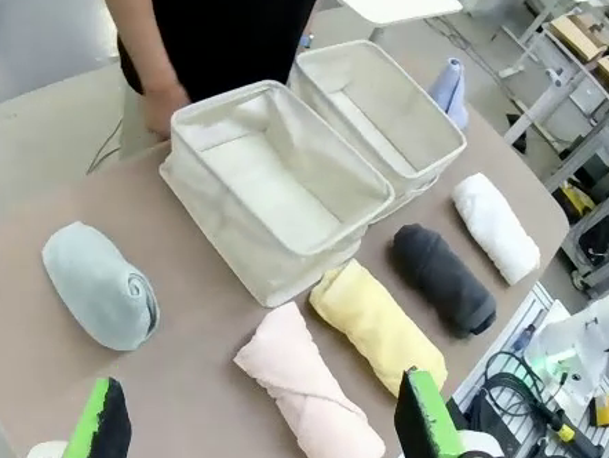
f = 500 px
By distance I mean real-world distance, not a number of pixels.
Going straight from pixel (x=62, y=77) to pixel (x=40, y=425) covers one hundred eighty-two centimetres.
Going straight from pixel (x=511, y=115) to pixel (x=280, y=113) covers two hundred eighty-eight centimetres.
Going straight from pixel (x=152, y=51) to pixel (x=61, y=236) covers thirty-three centimetres.
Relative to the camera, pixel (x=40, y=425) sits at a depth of forty-nine centimetres.
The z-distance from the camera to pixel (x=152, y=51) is seventy-three centimetres.
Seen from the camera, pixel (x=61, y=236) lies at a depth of fifty-nine centimetres.
